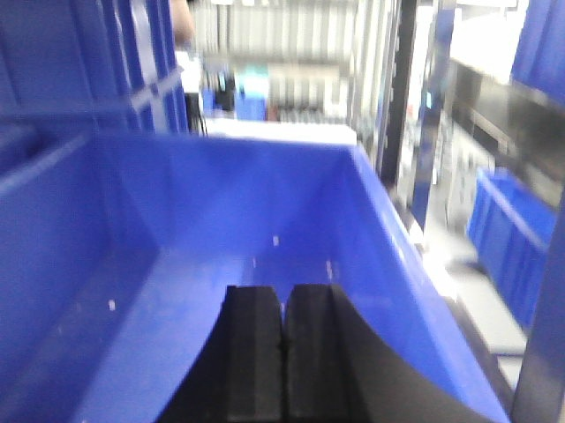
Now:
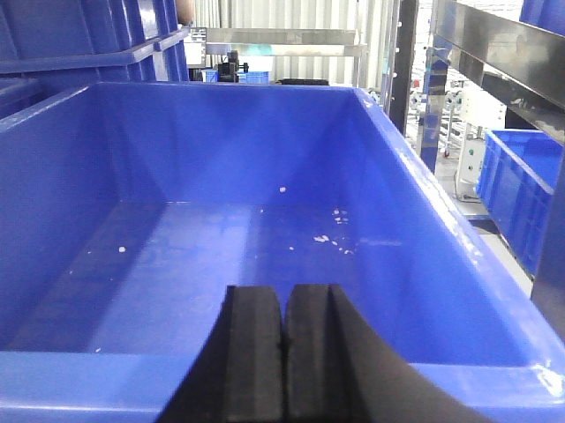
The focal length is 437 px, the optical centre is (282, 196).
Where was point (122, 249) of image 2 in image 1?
[112, 305]
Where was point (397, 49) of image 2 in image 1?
[392, 95]
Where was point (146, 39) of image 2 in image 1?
[145, 85]
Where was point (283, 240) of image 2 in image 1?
hidden
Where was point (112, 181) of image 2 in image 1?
[105, 229]
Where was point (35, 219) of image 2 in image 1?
[26, 281]
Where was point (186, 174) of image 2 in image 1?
[180, 224]
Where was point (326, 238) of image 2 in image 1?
hidden
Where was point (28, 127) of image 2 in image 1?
[24, 189]
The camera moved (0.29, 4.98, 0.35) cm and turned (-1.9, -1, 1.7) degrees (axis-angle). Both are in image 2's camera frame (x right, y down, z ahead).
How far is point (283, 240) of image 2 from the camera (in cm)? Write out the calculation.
Match in image 1: hidden, so can't triangulate
Estimated depth ≈ 52.3 cm
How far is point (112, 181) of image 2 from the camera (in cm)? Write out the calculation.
Match in image 1: (105, 229)
Lens distortion: small
With the camera's turn undone = (105, 229) rotated by (1.9, 1, -1.7) degrees = (115, 219)
Shift in y = 219 - 181 = 38 px
Pixels from centre = 219 - 196 = 23 px
Depth = (focal length · move down - pixels from centre · move ahead) / shift = (437 · 4.98 - 23 · 0.35) / 38 = (2176.26 - 8.05) / 38 = 2168.21 / 38 = 57.1 cm
